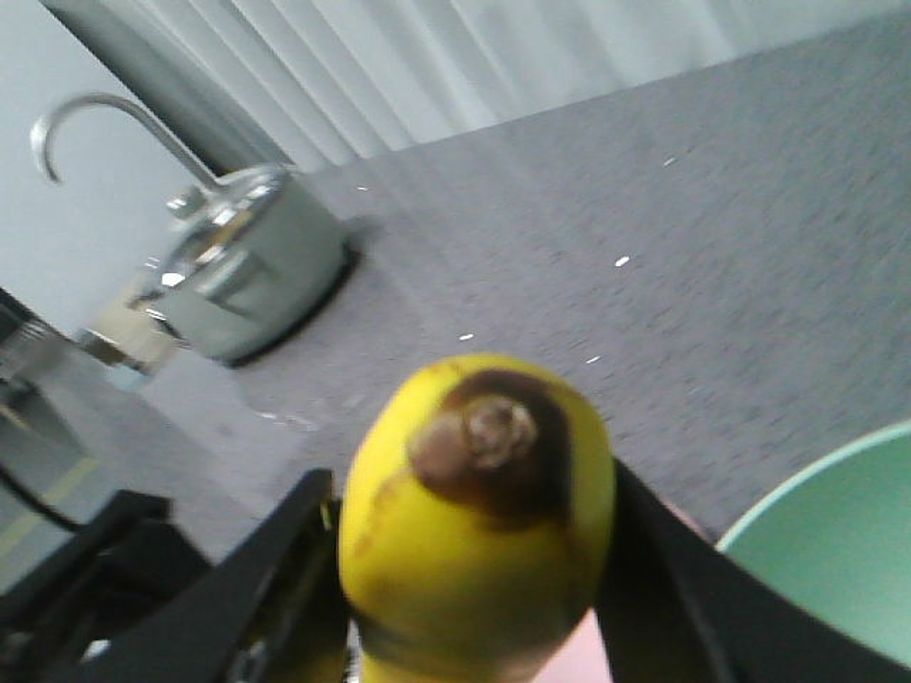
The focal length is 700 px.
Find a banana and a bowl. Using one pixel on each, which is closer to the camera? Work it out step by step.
Banana: at (476, 525), depth: about 7.7 cm
Bowl: at (827, 539), depth: about 24.1 cm
Depths: 7.7 < 24.1
Closer to the camera: banana
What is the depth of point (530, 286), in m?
0.61
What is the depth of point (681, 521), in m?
0.09
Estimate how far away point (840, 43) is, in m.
0.57
